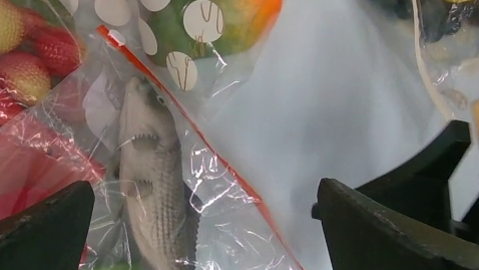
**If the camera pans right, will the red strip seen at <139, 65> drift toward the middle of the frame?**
No

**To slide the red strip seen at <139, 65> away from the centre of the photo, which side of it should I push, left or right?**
Right

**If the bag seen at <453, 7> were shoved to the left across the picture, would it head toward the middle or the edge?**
The middle

